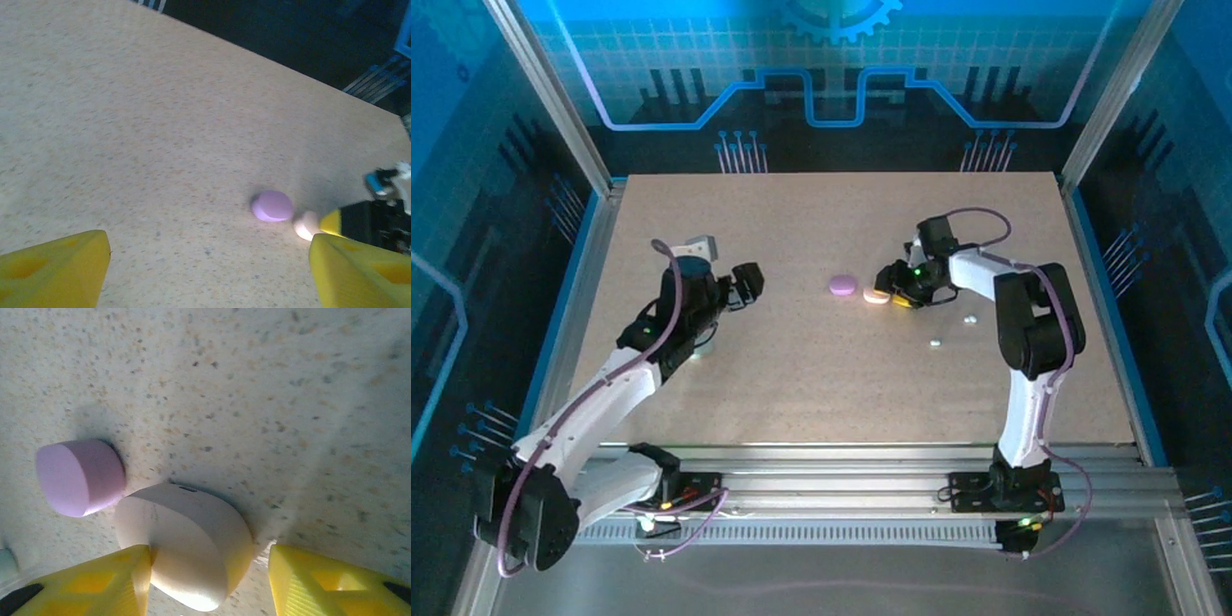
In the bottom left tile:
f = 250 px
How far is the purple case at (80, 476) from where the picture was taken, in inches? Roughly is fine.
5in

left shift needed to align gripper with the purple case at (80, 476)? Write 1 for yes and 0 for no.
1

